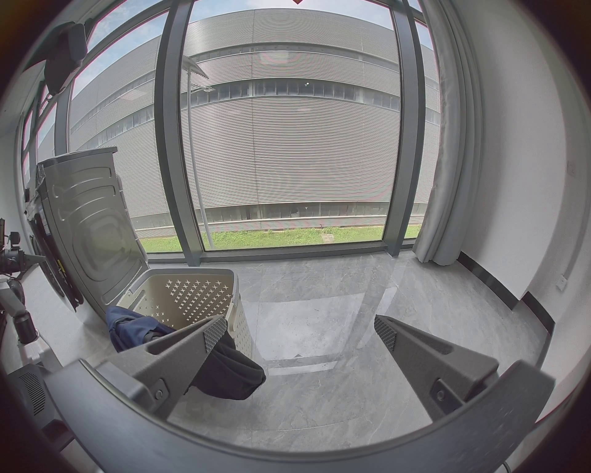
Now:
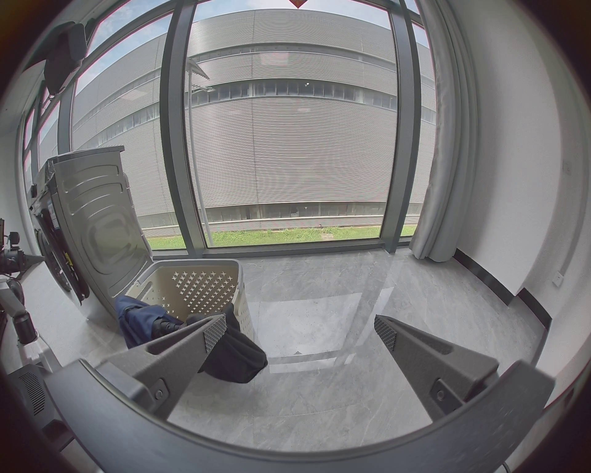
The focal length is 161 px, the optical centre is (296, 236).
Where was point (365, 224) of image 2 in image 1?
[366, 223]
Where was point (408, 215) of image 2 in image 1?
[412, 215]
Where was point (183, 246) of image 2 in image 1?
[179, 249]
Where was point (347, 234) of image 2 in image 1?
[349, 237]
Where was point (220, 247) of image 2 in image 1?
[218, 250]
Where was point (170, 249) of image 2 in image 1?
[166, 252]
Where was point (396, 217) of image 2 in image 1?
[399, 218]
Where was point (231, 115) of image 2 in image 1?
[230, 115]
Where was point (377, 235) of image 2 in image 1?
[379, 236]
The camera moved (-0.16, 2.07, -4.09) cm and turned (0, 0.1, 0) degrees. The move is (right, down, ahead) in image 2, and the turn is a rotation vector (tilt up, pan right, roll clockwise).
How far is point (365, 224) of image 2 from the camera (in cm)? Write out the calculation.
Match in image 1: (366, 223)
Lens distortion: small
With the camera's turn undone = (366, 223) rotated by (0, -0.1, 0) degrees = (366, 223)
Shift in x = 366 - 365 = 1 px, too small to triangulate
Depth by eye ≈ 121.5 cm
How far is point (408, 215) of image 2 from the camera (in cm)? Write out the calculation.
Match in image 1: (412, 215)
Lens distortion: too large to triangulate
Depth by eye ≈ 113.0 cm
